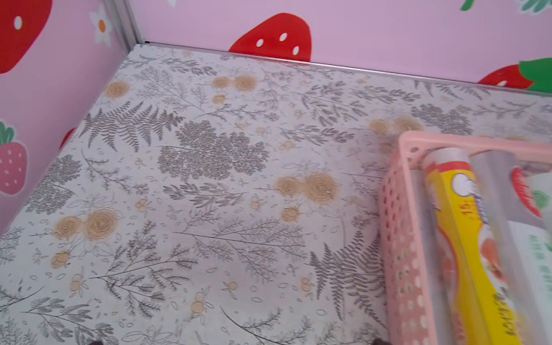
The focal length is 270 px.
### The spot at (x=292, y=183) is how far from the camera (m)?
0.361

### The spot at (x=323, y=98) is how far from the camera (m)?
0.457

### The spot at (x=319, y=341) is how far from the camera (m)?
0.259

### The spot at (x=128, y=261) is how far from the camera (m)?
0.288

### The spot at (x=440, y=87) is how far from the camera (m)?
0.480

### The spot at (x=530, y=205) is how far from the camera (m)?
0.278

